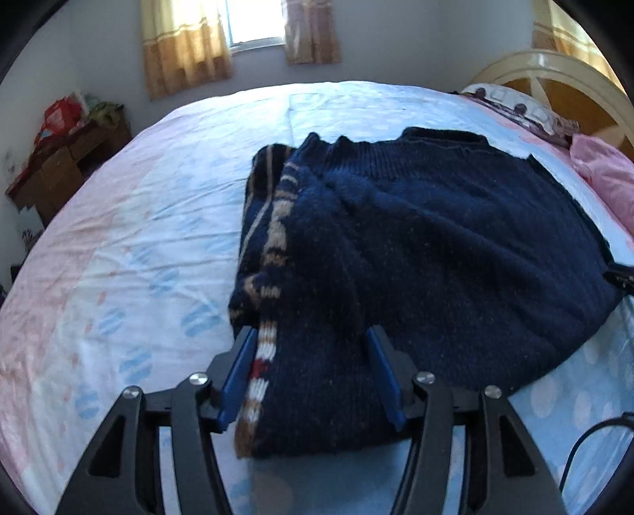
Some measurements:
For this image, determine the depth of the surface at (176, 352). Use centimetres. 12.7
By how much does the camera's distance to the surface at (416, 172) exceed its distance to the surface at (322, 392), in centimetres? 10.1
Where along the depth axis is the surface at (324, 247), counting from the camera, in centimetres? 12.7
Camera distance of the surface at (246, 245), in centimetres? 15.9
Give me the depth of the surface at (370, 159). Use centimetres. 20.6
